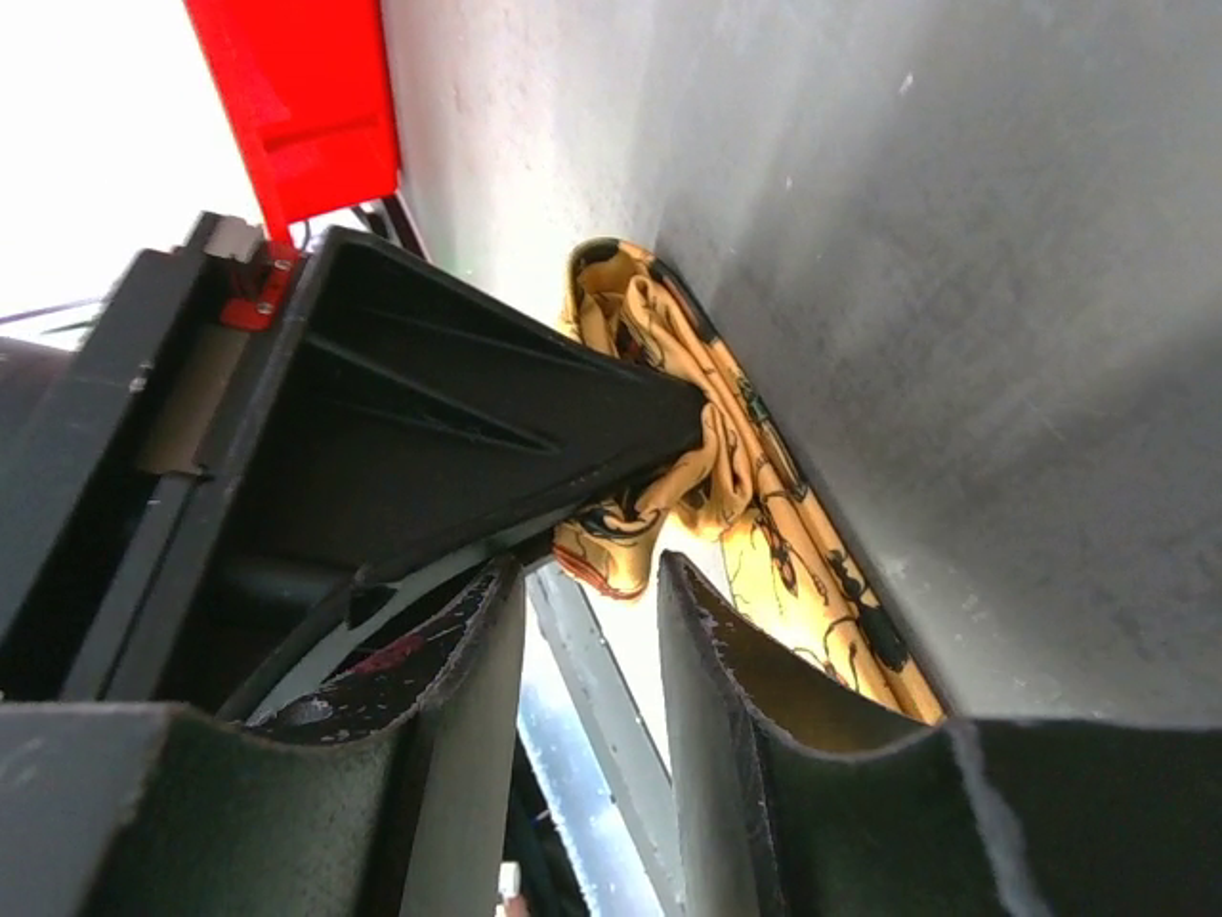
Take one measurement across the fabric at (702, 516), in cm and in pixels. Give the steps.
Actual size ≈ 4.7 cm
Opposite edges: (588, 584), (793, 462)
Size in pixels = sqrt((793 - 588)^2 + (584 - 462)^2) = 239 px
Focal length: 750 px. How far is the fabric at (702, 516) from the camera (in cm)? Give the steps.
Distance = focal length * actual size / size in pixels = 750 * 4.7 / 239 = 14.7 cm
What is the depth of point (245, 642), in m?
0.109
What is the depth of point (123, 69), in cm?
56.8
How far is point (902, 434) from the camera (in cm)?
11.1
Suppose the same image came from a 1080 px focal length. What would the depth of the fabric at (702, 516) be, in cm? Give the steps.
Distance = focal length * actual size / size in pixels = 1080 * 4.7 / 239 = 21.2 cm
